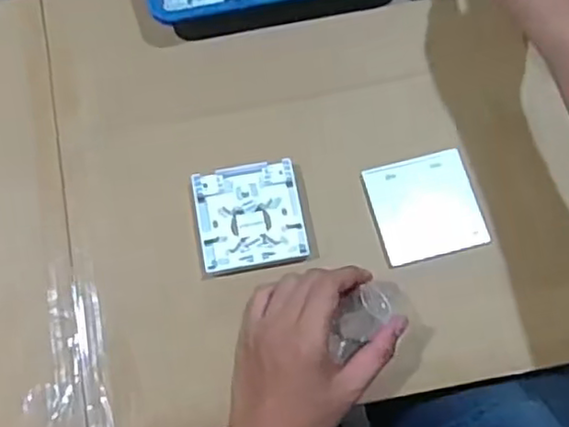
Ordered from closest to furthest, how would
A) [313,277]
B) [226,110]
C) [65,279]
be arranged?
[313,277], [65,279], [226,110]

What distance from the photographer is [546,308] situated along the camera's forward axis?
52.8cm

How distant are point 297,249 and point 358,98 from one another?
0.563ft

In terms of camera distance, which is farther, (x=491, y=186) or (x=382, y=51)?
(x=382, y=51)

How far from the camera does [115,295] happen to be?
1.754ft

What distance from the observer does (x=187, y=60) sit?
0.615 meters

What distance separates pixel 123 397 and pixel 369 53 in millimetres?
380

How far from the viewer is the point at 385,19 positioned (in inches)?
24.37

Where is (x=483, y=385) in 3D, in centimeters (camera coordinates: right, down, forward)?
(16.4, 14.1, 53.9)

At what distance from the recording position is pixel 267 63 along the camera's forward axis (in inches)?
24.76

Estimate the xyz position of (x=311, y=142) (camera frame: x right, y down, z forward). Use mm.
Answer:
(25, -68, 615)

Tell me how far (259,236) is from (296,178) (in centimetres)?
6.0

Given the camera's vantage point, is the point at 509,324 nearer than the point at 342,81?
Yes

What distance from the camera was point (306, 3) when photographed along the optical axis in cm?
61.6

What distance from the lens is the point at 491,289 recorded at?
1.772ft

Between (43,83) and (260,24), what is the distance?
0.209 metres

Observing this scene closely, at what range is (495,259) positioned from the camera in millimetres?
544

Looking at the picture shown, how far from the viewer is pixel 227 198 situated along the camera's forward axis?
1.811 ft

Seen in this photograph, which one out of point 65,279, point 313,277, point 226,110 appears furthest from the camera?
point 226,110

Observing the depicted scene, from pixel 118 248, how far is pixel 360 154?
0.771 feet

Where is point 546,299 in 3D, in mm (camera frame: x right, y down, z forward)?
(211, 69, 528)

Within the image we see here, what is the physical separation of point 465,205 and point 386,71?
15.2 centimetres

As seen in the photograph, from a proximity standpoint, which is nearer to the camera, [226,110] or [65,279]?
[65,279]
